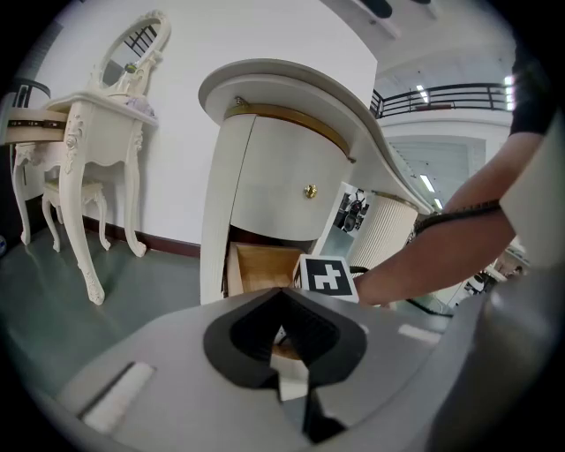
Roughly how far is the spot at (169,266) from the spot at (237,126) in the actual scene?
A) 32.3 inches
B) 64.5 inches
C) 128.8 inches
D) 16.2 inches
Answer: A
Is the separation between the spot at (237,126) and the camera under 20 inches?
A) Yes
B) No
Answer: A
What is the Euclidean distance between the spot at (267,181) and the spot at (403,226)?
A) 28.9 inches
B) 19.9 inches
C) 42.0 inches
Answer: A
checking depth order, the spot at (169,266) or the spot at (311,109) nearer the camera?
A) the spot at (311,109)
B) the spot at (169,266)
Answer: A
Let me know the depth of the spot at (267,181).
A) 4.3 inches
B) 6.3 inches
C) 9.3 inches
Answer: C
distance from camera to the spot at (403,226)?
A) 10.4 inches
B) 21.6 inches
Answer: B
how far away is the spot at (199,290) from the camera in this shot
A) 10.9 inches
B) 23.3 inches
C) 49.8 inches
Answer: B
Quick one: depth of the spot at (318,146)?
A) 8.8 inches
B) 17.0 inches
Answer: A
